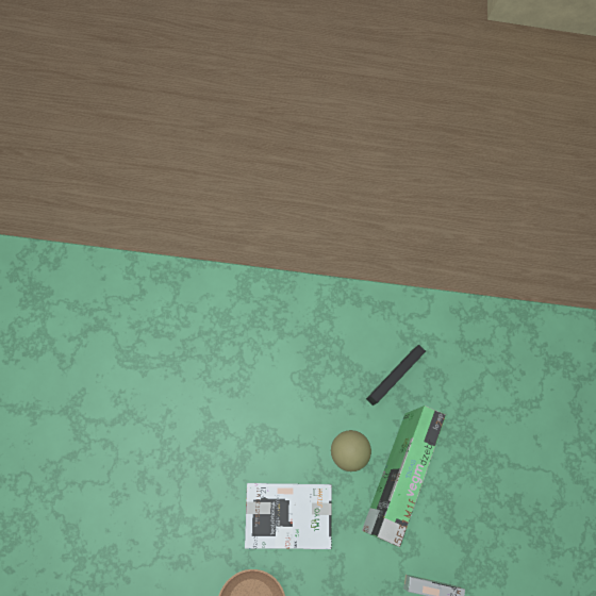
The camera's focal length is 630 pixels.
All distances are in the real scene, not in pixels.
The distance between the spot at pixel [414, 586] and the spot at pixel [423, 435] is 0.207 m.
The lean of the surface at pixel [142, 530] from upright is 90 degrees.
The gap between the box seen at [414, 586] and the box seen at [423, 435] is 0.054 m.
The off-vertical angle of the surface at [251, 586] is 90 degrees.
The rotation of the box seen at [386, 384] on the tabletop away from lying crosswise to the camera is 45 degrees.
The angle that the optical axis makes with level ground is 73 degrees.
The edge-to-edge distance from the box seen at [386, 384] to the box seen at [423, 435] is 0.042 m.
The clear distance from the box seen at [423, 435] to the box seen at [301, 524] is 0.049 m.
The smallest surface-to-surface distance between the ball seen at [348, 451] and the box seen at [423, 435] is 0.030 m.
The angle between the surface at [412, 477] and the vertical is 90 degrees.
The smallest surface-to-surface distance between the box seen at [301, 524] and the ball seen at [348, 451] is 0.026 m.
